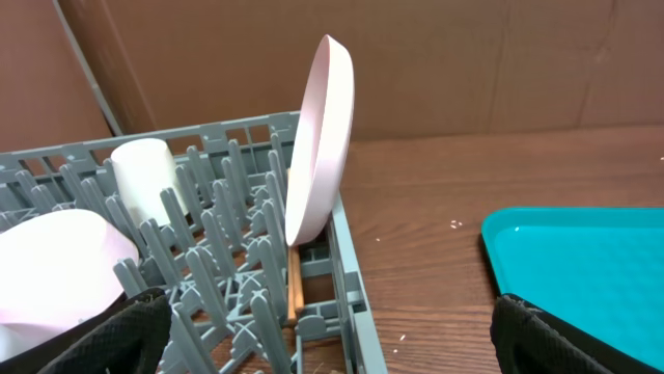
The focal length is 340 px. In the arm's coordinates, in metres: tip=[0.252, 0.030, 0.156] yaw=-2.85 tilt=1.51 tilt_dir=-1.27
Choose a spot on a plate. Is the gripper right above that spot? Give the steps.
Plate: pixel (323, 135)
Where the gripper would land: below the image
Gap right in the image ≈ -0.007 m
Gap up in the image ≈ 0.140 m
Image right, in the arm's axes = (cos(yaw), sin(yaw)) = (cos(-2.85), sin(-2.85)) = (-0.958, -0.287)
Image up, in the arm's axes = (-sin(yaw), cos(yaw)) = (0.287, -0.958)
Move = gap right · image right + gap up · image up = -0.007 · (-0.958, -0.287) + 0.140 · (0.287, -0.958) = (0.047, -0.132) m
New position = tip + move = (0.252, 0.030) + (0.047, -0.132) = (0.299, -0.102) m
Length of the move = √(0.047² + (-0.132)²) = 0.140 m
Lined up (within 0.02 m)? 0.140 ≥ 0.02, so no
